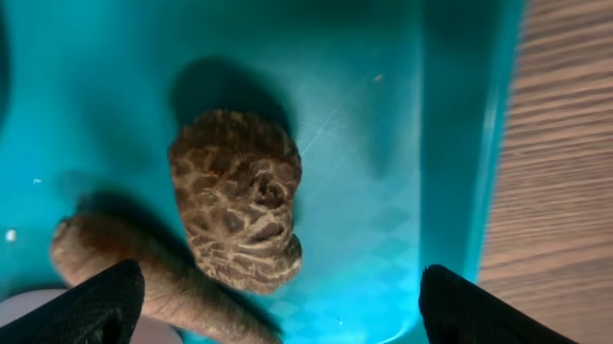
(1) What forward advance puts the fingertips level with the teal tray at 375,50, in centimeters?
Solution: Close to 1.9 centimeters.
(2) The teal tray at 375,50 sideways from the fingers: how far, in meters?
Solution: Just about 0.025 meters to the right.
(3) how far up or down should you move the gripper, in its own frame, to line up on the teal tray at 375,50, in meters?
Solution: It's 0.059 meters up in the gripper's frame.
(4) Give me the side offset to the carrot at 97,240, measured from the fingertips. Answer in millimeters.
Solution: From here, 59 millimeters to the left.
